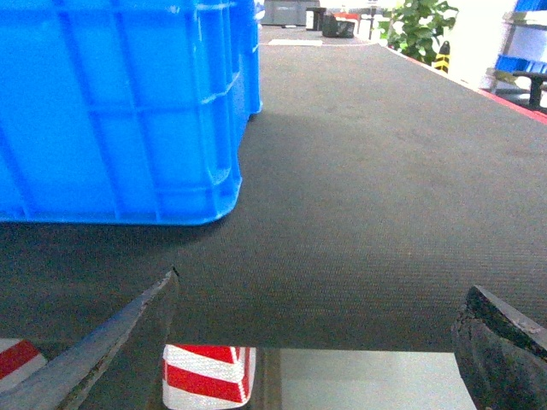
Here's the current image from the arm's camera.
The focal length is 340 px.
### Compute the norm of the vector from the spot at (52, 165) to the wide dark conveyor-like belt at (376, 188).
The spot at (52, 165) and the wide dark conveyor-like belt at (376, 188) sit about 250 millimeters from each other.

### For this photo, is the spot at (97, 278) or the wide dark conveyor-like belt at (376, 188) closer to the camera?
Between the spot at (97, 278) and the wide dark conveyor-like belt at (376, 188), the one closer to the camera is the spot at (97, 278).

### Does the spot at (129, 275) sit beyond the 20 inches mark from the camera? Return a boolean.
False

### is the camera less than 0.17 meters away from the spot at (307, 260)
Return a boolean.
False

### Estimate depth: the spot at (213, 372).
The range from the camera to the spot at (213, 372) is 758 millimeters.

